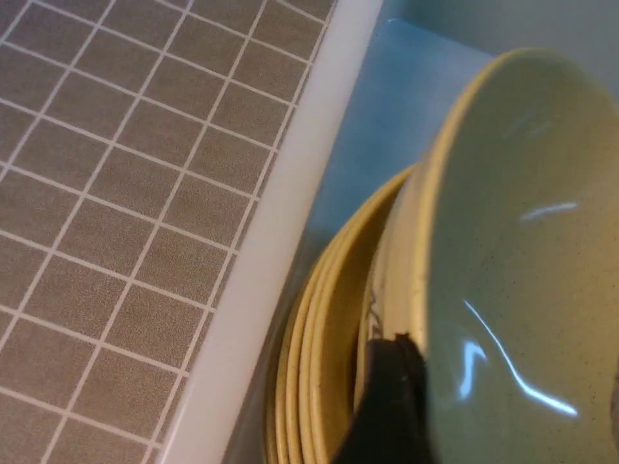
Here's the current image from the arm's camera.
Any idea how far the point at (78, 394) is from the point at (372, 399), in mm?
It's about 248 millimetres.

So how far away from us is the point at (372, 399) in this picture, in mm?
I'd estimate 93 millimetres.

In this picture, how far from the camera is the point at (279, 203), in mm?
I'd estimate 225 millimetres.

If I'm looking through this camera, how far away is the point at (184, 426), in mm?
I'd say 191 millimetres.

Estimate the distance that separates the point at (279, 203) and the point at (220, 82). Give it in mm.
The distance is about 197 millimetres.

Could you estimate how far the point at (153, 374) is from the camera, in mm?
It's roughly 308 millimetres from the lens.

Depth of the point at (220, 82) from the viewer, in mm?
393 millimetres, roughly.

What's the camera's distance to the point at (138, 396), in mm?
The camera is 302 millimetres from the point at (138, 396).

